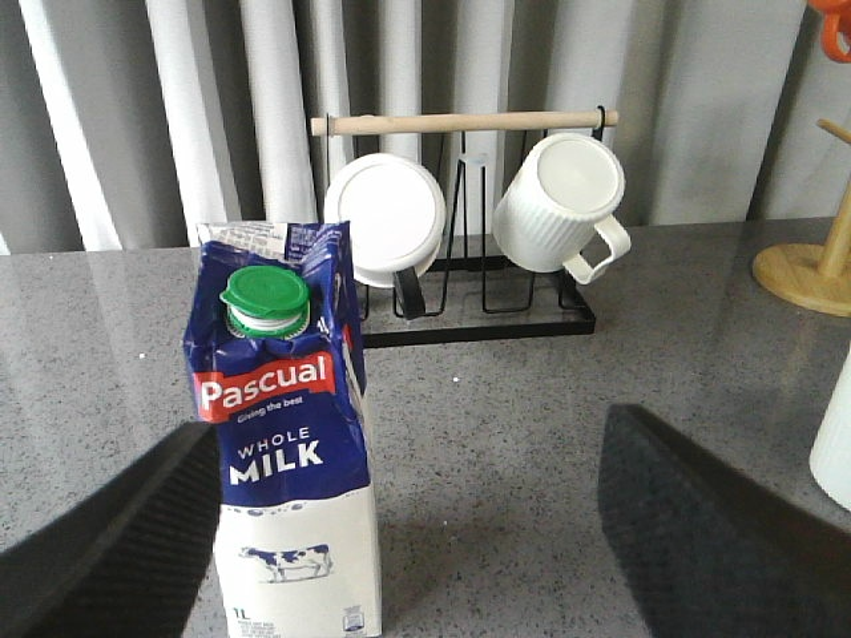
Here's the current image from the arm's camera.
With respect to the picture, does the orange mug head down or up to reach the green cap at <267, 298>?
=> Down
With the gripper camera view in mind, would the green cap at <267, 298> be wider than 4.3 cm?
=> Nope
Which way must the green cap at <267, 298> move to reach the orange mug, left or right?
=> Right
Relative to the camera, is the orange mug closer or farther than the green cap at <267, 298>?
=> Farther
